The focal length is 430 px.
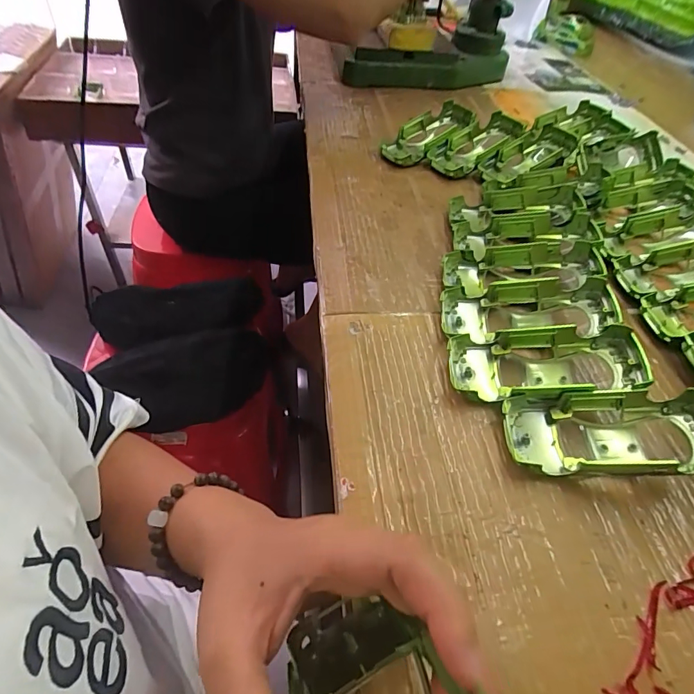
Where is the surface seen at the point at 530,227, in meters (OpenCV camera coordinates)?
(0.181, -0.118, 0.427)

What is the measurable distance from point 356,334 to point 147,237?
73.0cm

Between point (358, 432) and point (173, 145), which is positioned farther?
point (173, 145)

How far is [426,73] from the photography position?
0.67 metres

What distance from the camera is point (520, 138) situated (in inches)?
20.80

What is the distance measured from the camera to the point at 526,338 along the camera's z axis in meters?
0.33

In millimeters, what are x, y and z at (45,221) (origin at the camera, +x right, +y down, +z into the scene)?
(-969, -404, 1389)

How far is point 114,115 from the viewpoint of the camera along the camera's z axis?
103.1 cm

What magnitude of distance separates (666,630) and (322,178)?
50.0cm

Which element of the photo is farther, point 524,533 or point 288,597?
point 524,533

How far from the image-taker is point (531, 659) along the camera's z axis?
0.22 meters

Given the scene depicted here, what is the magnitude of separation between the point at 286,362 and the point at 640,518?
33.77 inches

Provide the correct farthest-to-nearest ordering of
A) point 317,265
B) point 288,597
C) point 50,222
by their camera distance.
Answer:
point 50,222 > point 317,265 > point 288,597

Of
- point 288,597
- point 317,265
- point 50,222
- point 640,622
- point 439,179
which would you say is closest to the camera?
point 288,597

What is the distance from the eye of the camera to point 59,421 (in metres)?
0.21

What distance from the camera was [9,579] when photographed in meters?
0.15

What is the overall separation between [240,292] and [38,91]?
2.671ft

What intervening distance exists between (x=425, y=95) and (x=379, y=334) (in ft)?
1.74

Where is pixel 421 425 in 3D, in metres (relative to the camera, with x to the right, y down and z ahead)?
(0.052, 0.054, 0.300)

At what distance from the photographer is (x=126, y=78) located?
1.17 meters

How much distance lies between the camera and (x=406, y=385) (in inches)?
12.63

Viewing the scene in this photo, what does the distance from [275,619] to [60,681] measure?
7.8 cm
